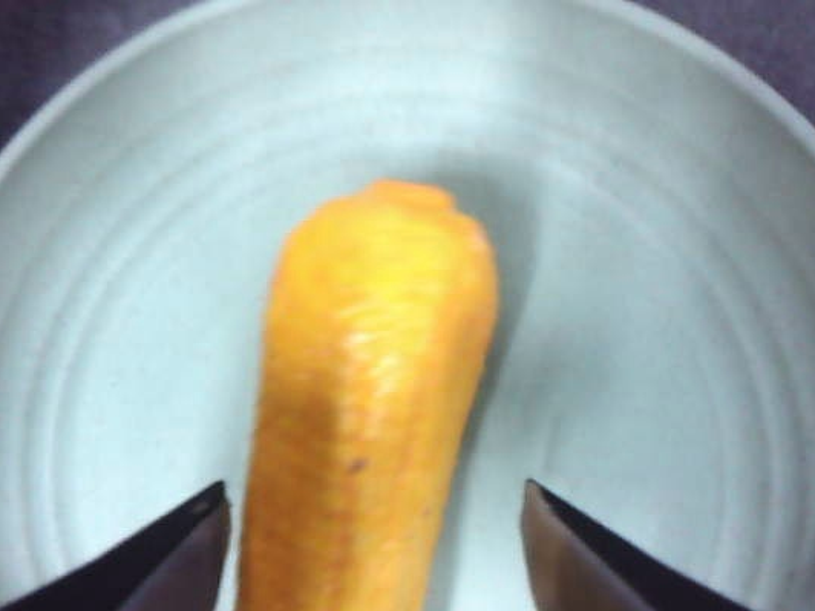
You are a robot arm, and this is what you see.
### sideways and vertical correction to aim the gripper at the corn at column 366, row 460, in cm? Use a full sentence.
Getting the TCP in line with the corn at column 366, row 460 takes 0.2 centimetres left and 1.6 centimetres up.

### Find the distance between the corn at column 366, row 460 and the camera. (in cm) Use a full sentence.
The corn at column 366, row 460 lies at roughly 11.5 centimetres from the camera.

